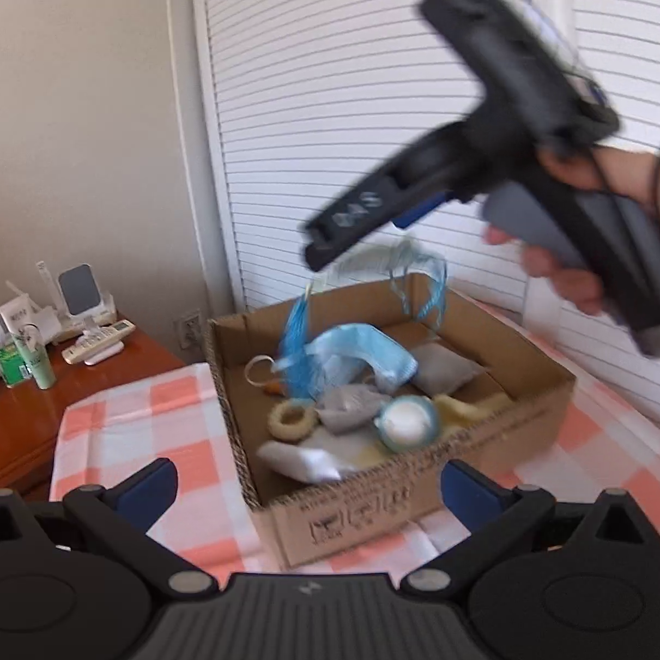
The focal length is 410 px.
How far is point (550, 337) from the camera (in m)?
0.465
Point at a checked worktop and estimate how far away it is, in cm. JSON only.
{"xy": [128, 430], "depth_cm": 38.5}
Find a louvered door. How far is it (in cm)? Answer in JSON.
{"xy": [314, 137], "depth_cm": 64.6}
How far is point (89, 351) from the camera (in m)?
0.608
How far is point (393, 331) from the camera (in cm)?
47.4
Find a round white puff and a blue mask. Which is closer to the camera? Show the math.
Round white puff: pixel (405, 424), depth ≈ 27.8 cm
Blue mask: pixel (358, 355), depth ≈ 38.3 cm
Compare the depths: 27.8 < 38.3
Closer to the camera: round white puff
